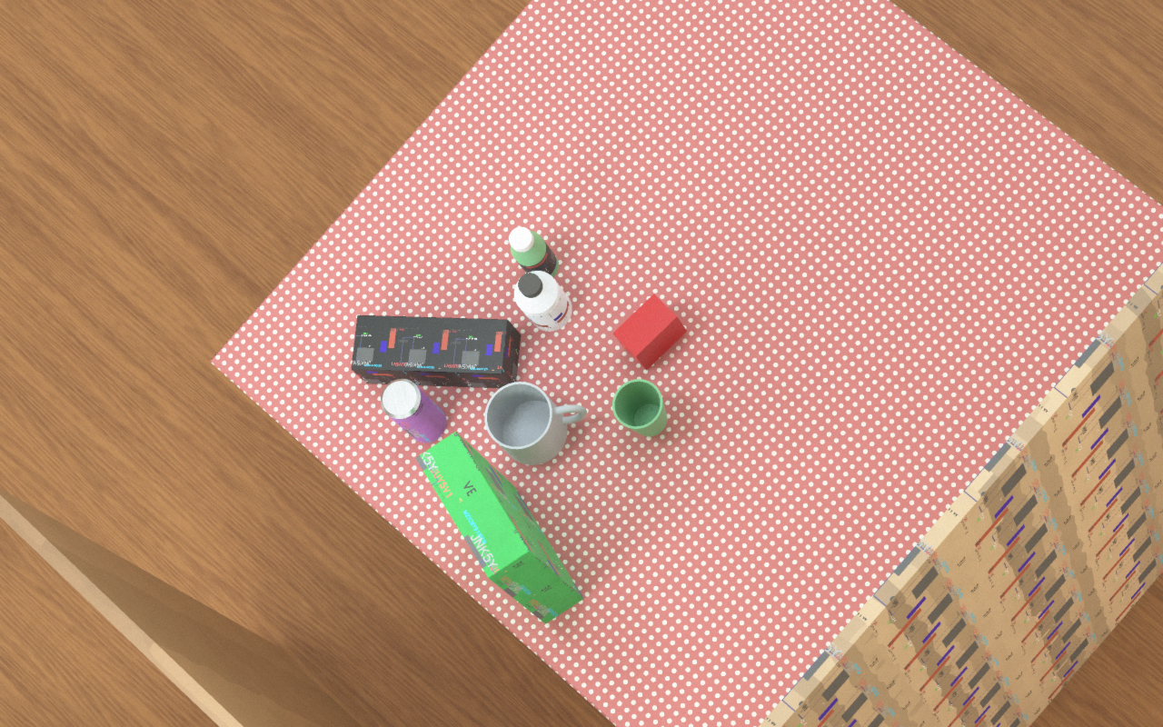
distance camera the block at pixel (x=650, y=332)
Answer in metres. 3.88 m
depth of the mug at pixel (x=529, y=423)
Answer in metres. 3.95 m
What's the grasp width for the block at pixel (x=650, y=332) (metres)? 0.08 m
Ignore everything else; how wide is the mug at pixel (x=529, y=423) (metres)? 0.11 m
